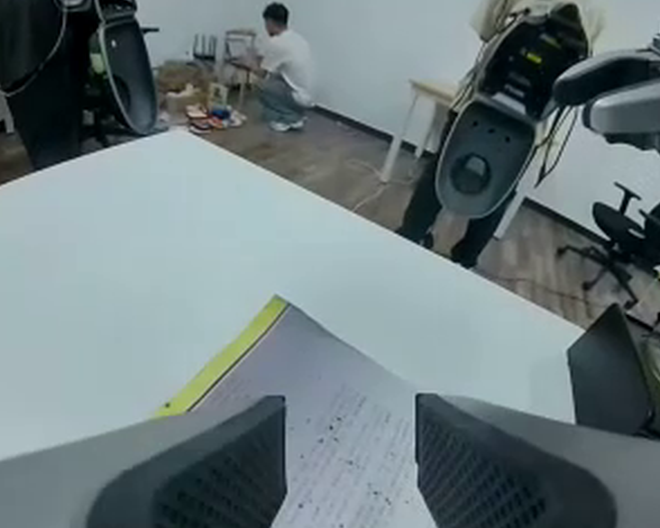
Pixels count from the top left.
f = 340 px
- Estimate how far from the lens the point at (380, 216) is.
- 2.00 m
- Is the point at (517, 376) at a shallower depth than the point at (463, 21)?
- yes
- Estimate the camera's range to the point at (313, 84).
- 2.59 m
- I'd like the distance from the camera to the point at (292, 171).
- 2.19 m
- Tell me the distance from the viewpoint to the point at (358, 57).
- 2.85 m
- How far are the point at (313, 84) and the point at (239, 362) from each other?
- 2.83 m
